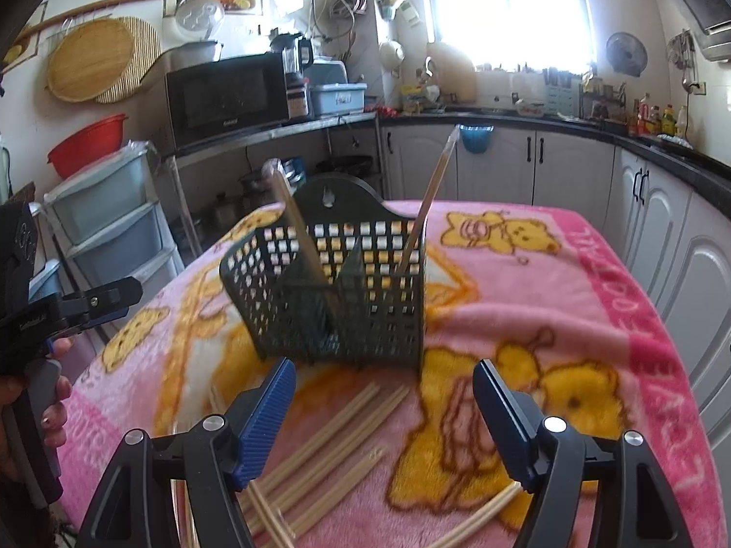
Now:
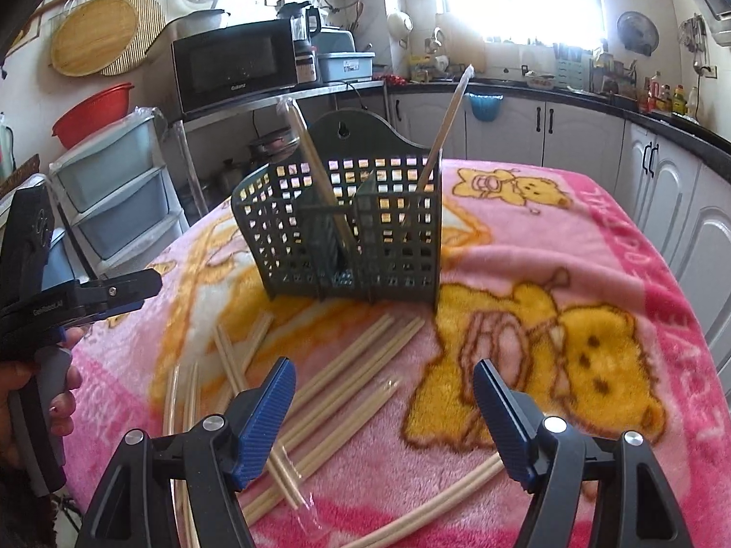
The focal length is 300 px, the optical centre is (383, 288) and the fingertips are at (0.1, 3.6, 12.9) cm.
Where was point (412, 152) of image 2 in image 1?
[397, 220]
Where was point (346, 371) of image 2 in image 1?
[335, 437]
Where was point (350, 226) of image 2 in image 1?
[337, 296]
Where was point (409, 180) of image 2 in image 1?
[394, 249]
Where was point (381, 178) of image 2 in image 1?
[366, 248]
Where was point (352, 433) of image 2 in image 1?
[341, 497]
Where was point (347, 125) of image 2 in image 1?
[332, 191]
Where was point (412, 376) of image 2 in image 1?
[396, 444]
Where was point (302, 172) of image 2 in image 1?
[289, 237]
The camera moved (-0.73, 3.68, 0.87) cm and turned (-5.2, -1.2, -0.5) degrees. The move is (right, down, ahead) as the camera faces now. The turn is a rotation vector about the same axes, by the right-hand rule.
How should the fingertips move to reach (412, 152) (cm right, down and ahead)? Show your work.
In image 1: (397, 220)
Lens distortion: too large to triangulate
Estimated depth ≈ 24.6 cm
Right of the camera ≈ 2.6 cm
Down from the camera ≈ -12.1 cm
From the fingertips = (right, down, depth) - fingertips = (2.6, -12.1, 24.6) - (0.1, 3.6, 12.9) = (2.5, -15.7, 11.7) cm
Would closing now pinch that exact spot? no
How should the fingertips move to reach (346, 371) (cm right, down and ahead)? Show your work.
In image 1: (335, 437)
Lens distortion: too large to triangulate
Estimated depth ≈ 21.6 cm
Right of the camera ≈ -2.8 cm
Down from the camera ≈ 6.2 cm
From the fingertips = (right, down, depth) - fingertips = (-2.8, 6.2, 21.6) - (0.1, 3.6, 12.9) = (-2.9, 2.6, 8.7) cm
Would closing now pinch that exact spot? no
